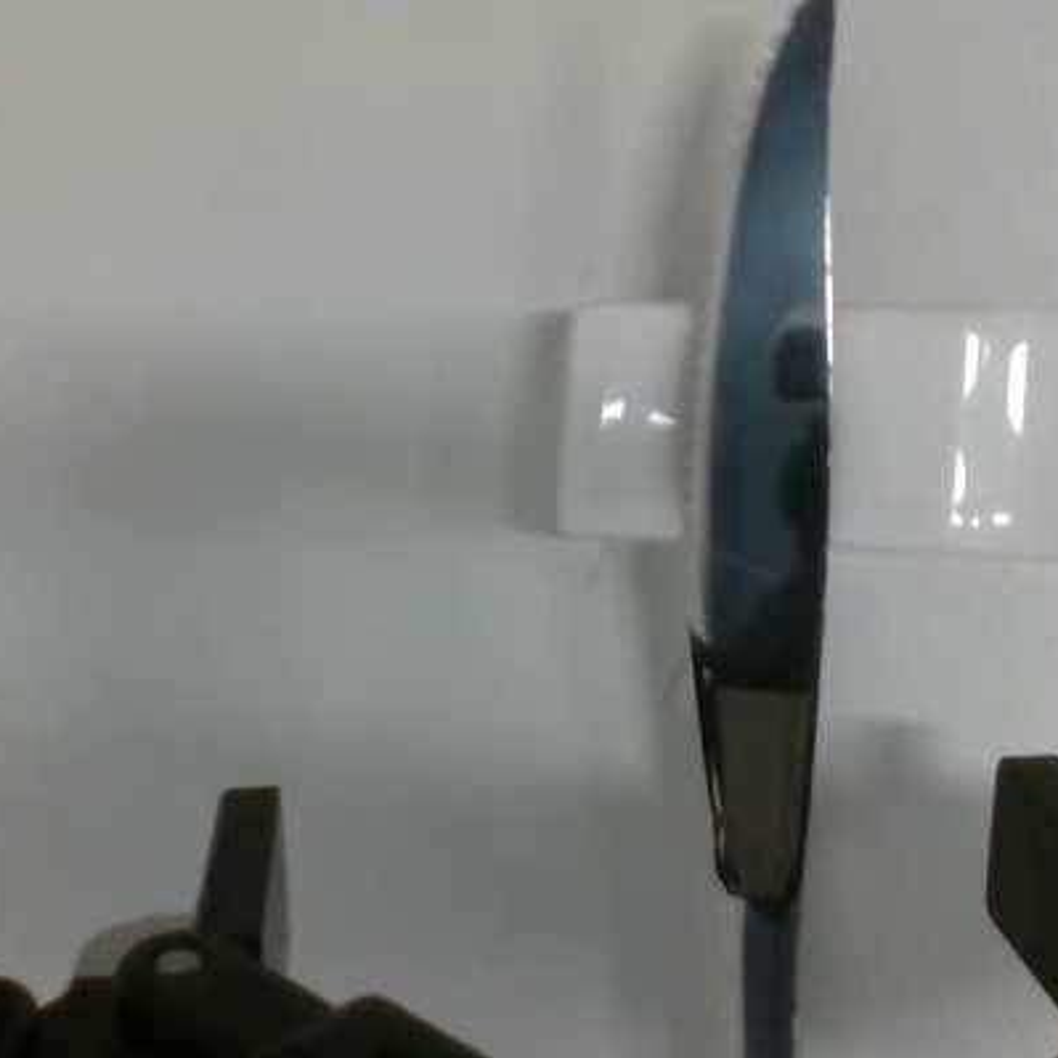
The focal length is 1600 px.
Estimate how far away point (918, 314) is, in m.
0.20
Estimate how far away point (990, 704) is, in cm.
22.7
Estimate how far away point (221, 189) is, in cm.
24.8
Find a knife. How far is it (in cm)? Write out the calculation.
Pixel: (764, 383)
Opposite edges: (697, 532), (827, 535)
Size in the image = √((827 - 697)² + (535 - 532)²) = 130 px
Real size ≈ 1.6 cm
Depth = focal length × real size / size in the image = 1600 × 1.6 / 130 = 19.7 cm
